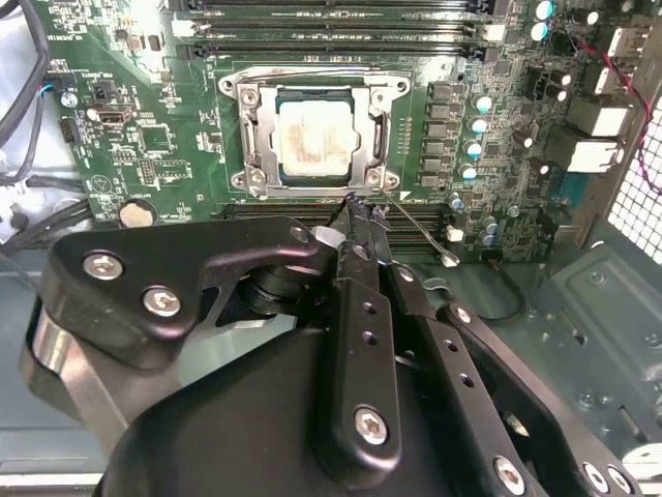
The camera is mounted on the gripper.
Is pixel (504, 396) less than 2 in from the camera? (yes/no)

No

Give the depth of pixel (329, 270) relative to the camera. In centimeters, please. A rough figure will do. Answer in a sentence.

The distance from the camera to pixel (329, 270) is 12 cm.

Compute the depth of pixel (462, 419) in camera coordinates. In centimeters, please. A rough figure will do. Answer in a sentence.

Along the camera's viewing axis, pixel (462, 419) is 7 cm out.

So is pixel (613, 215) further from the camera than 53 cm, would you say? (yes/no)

No

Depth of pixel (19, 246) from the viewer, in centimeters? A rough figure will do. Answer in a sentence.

From the lens, pixel (19, 246) is about 28 cm away.

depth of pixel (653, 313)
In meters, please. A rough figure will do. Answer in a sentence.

The z-distance from the camera to pixel (653, 313) is 0.18 m.

